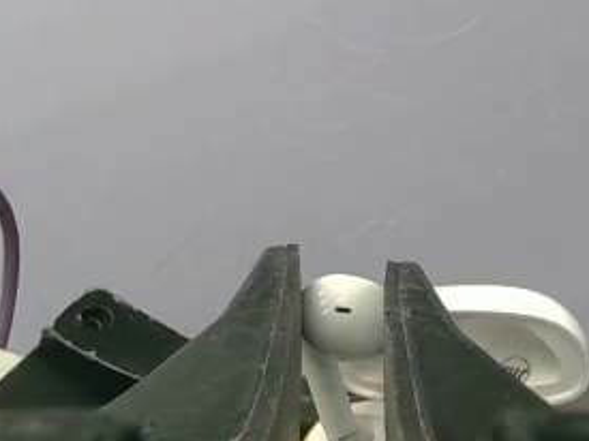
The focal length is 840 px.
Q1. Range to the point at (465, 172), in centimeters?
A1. 71.4 cm

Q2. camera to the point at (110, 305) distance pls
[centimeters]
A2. 22.1 cm

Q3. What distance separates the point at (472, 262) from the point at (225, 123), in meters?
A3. 0.256 m

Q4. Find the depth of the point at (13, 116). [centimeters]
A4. 58.1 cm

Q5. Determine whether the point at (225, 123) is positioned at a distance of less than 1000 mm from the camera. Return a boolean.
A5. true

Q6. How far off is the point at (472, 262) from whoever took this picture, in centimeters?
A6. 73.4 cm

